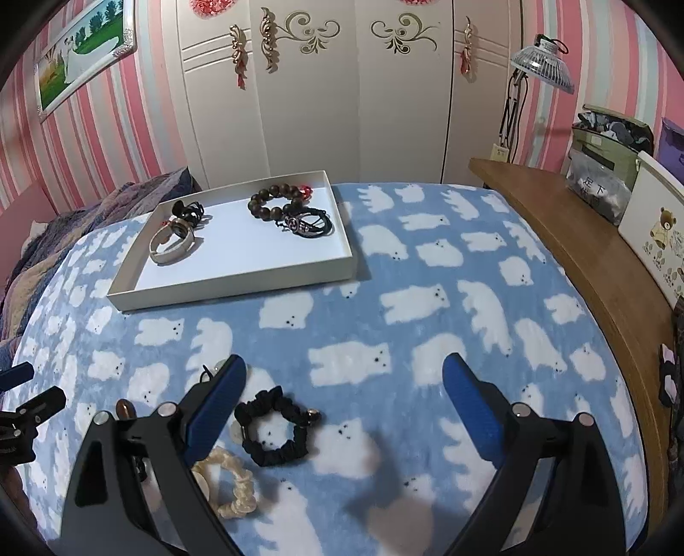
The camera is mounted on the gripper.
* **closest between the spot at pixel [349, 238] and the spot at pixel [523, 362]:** the spot at pixel [523, 362]
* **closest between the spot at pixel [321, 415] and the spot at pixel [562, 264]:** the spot at pixel [321, 415]
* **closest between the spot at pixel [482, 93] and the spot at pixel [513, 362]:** the spot at pixel [513, 362]
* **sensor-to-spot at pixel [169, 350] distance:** 0.237 m
